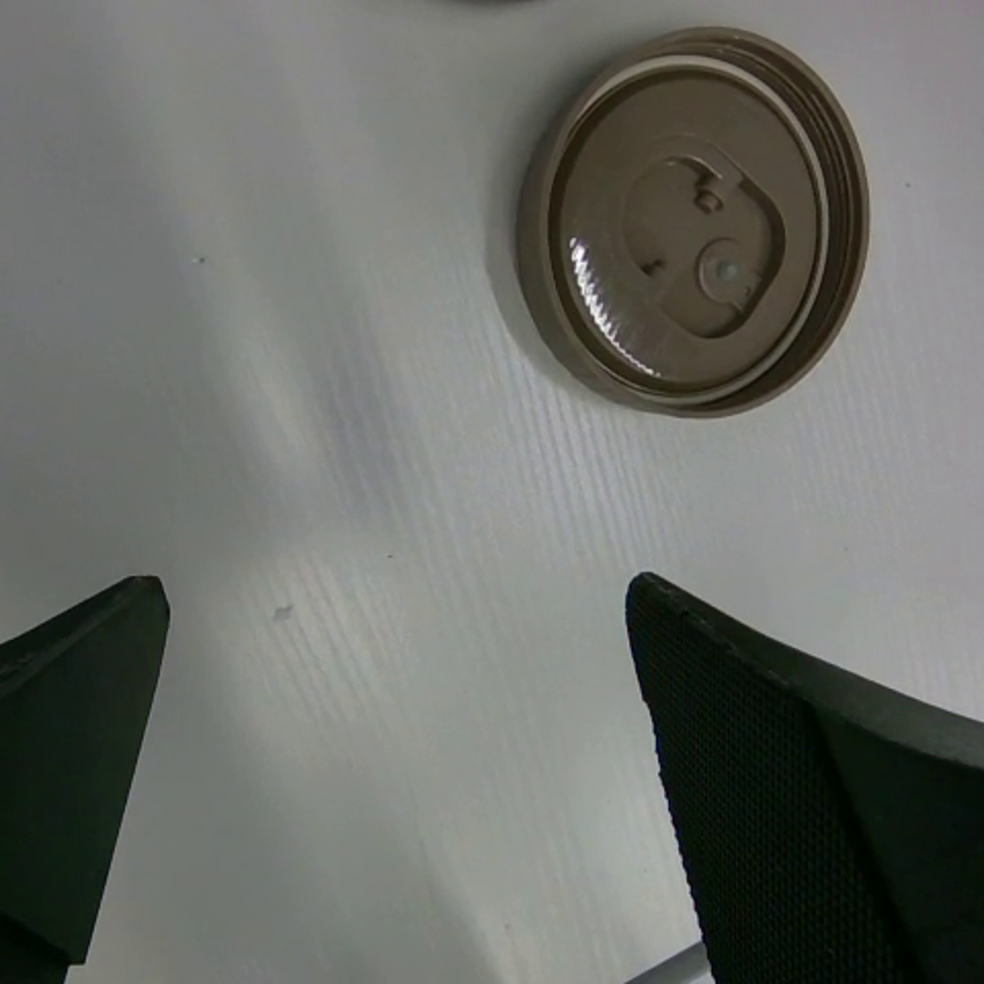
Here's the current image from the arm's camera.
the lid side relative to gripper (left/right): right
forward gripper travel left to the lid: 0.151m
